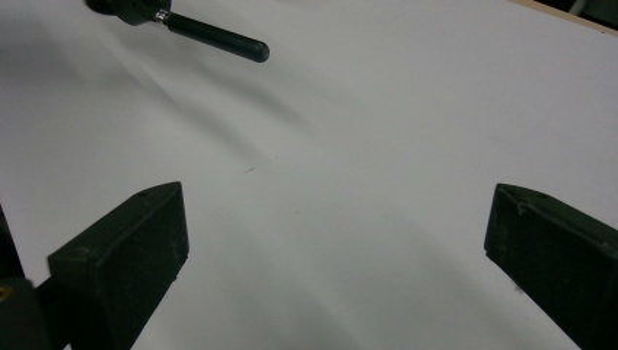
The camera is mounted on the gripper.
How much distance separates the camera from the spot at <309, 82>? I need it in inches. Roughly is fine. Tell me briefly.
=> The camera sees the spot at <309, 82> at a depth of 10 in.
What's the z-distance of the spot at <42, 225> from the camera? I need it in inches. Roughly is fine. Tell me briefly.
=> From where the picture was taken, the spot at <42, 225> is about 7 in away.
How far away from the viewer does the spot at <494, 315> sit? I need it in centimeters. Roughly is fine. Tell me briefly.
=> The range from the camera to the spot at <494, 315> is 15 cm.
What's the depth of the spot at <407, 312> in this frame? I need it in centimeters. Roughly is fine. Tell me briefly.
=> Measured from the camera, the spot at <407, 312> is 15 cm away.
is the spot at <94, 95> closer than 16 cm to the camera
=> No
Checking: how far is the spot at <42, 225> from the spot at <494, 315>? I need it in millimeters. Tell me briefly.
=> The spot at <42, 225> and the spot at <494, 315> sit about 231 mm from each other.
